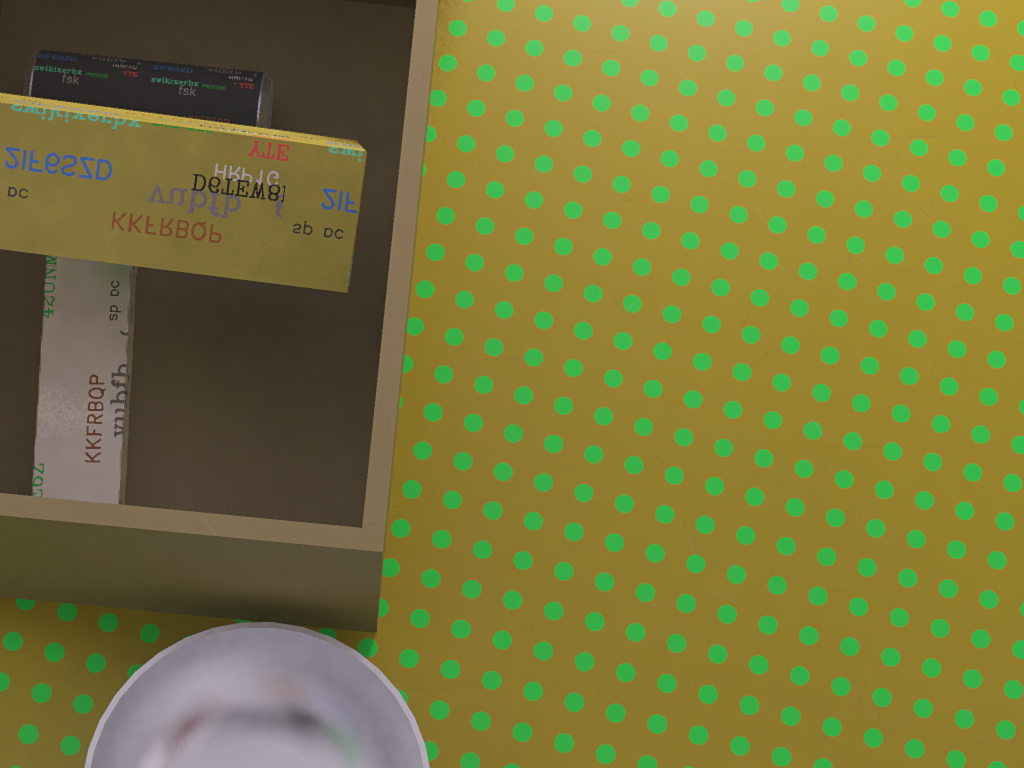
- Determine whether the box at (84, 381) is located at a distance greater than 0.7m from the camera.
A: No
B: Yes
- B
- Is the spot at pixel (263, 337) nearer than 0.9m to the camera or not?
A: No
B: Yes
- A
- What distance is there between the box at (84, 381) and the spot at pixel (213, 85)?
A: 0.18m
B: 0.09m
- A
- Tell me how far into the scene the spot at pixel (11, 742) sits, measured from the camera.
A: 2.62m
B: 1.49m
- B
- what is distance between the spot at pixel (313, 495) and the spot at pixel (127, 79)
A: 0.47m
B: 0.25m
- B
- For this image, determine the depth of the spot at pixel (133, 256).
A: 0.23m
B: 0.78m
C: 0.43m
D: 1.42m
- D
